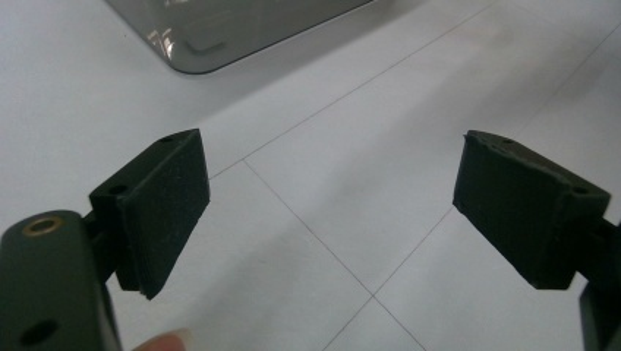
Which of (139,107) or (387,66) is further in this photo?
(387,66)

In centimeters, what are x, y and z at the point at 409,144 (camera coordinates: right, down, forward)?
(5.9, -1.9, 18.9)

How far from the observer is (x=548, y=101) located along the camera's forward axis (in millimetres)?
228

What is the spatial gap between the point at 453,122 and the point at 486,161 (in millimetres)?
146

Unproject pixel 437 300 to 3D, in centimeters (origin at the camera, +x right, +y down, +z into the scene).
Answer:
(5.6, 5.5, 14.0)

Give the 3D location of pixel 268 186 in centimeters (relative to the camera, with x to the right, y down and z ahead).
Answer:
(-2.1, 0.5, 16.2)

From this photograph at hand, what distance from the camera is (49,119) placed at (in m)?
0.17

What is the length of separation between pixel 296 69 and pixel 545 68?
0.20 meters

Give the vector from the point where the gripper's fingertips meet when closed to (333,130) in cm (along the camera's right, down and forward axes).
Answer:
(0.9, -2.2, 8.0)

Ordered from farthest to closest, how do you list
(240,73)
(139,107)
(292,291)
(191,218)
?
(240,73), (139,107), (292,291), (191,218)

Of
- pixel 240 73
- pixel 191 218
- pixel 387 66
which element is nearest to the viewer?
pixel 191 218

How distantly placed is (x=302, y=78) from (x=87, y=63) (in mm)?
132

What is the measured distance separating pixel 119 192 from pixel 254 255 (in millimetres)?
80

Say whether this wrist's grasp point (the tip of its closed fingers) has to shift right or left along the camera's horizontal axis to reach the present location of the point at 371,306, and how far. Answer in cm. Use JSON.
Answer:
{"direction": "right", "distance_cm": 2.1}

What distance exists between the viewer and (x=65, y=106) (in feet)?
0.57

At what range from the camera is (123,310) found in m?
0.12

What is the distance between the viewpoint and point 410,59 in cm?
23.5

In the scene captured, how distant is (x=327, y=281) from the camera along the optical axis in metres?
0.14

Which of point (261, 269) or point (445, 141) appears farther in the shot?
point (445, 141)

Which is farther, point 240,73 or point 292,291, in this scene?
point 240,73

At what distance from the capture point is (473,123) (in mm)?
206

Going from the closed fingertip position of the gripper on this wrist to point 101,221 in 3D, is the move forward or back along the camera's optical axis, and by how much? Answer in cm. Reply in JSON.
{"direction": "back", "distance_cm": 3.9}

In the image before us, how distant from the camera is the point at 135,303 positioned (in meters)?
0.12

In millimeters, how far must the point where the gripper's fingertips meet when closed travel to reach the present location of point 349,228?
57

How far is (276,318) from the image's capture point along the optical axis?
0.421ft

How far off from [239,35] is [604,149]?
0.26 meters

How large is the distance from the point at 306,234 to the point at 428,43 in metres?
0.19
